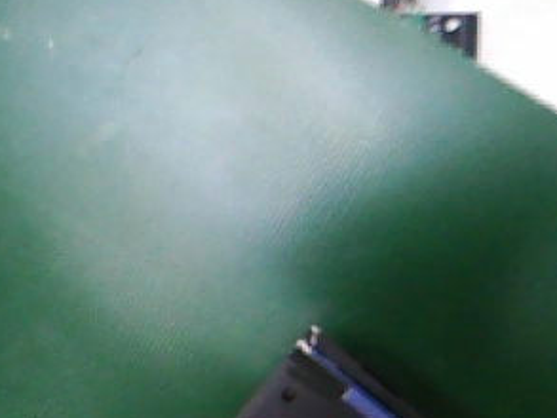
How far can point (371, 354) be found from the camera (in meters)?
0.187

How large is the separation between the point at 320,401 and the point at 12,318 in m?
0.098

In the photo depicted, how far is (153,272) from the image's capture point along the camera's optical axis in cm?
19.3

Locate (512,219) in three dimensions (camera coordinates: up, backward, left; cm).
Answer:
(-0.2, -18.4, -4.5)

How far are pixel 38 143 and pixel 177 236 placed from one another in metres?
0.036

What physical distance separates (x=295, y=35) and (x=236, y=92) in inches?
0.64

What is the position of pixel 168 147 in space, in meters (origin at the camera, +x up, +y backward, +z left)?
(0.013, -0.193, 0.023)

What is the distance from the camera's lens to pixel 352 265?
0.618 feet

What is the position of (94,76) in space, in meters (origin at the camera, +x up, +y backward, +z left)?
(0.027, -0.195, 0.038)

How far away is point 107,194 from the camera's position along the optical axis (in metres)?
0.194

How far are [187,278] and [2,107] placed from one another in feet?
0.176

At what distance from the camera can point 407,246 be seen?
18.7 centimetres

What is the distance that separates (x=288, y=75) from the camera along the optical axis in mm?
189

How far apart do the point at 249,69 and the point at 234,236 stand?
0.111ft

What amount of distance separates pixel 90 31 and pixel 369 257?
0.243 feet

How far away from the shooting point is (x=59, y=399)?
19.6cm

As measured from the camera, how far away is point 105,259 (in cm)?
19.4

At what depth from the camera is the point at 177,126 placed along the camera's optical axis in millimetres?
192
